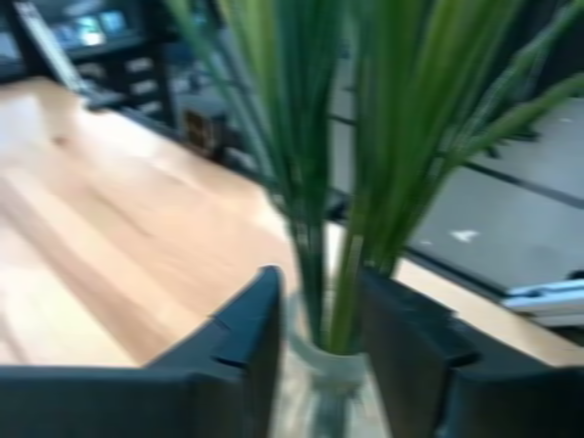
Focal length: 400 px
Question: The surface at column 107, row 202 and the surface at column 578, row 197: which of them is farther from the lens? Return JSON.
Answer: {"value": "surface at column 578, row 197"}

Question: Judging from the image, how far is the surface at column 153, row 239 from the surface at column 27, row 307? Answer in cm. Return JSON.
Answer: {"value_cm": 10.4}

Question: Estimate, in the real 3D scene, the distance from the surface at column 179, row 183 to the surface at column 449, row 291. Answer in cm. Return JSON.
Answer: {"value_cm": 27.5}

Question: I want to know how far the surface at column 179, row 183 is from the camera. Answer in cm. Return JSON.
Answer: {"value_cm": 40.6}

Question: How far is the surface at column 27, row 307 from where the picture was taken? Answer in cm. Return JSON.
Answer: {"value_cm": 27.4}

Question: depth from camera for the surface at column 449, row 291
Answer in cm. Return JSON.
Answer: {"value_cm": 29.1}

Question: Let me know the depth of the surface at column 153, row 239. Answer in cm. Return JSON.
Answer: {"value_cm": 33.5}

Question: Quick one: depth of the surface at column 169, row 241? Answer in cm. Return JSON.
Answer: {"value_cm": 33.2}

